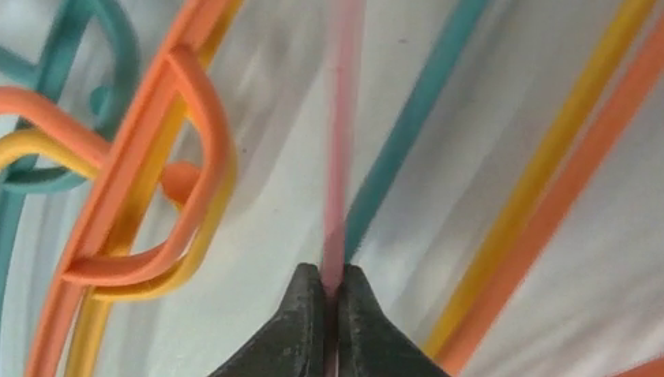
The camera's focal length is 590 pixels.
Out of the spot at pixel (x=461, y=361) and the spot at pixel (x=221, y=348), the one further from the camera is the spot at pixel (x=221, y=348).
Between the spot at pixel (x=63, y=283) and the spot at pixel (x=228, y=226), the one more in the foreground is the spot at pixel (x=63, y=283).
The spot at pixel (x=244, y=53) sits 16 centimetres from the camera.
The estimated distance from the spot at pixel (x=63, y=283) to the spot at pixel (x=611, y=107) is 14 centimetres.
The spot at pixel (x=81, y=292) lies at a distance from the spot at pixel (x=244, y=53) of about 8 centimetres.
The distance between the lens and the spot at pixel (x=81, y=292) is 15 centimetres.
